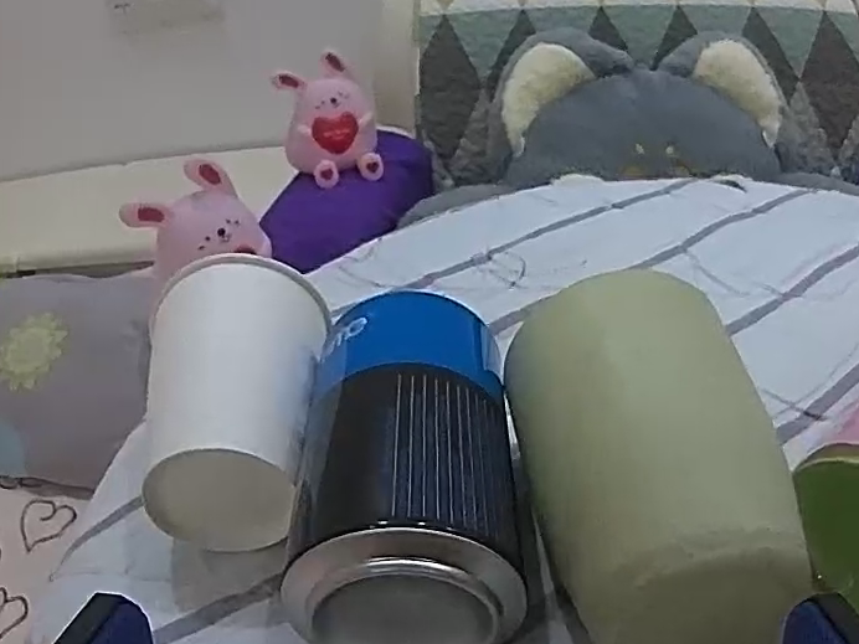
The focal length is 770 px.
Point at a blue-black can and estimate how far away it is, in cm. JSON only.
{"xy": [405, 482], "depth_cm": 18.6}
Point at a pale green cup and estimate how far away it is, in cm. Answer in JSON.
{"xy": [647, 468], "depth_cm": 18.1}
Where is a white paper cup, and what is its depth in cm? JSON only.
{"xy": [226, 418], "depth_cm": 21.8}
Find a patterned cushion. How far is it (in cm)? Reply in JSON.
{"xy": [639, 15], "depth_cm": 93.6}
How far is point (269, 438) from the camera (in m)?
0.218
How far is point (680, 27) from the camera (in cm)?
92.5
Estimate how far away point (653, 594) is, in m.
0.169
